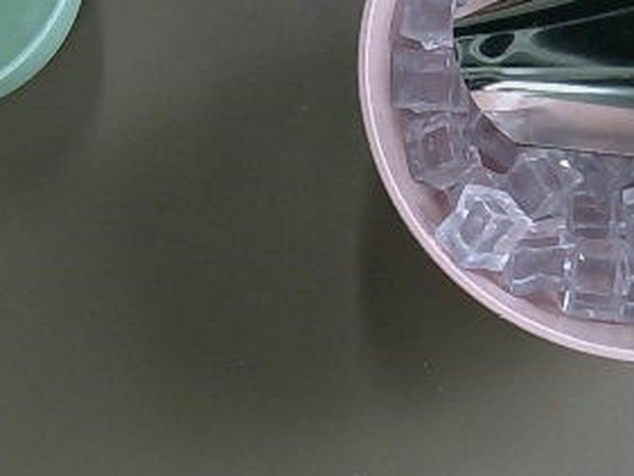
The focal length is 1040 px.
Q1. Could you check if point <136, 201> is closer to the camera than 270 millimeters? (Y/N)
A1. N

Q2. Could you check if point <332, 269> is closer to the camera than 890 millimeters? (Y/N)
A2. Y

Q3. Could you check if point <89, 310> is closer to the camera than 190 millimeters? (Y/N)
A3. N

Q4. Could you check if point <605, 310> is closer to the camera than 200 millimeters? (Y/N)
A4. N

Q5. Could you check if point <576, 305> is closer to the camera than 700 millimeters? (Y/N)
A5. Y

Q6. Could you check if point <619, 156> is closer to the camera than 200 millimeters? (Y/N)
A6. N

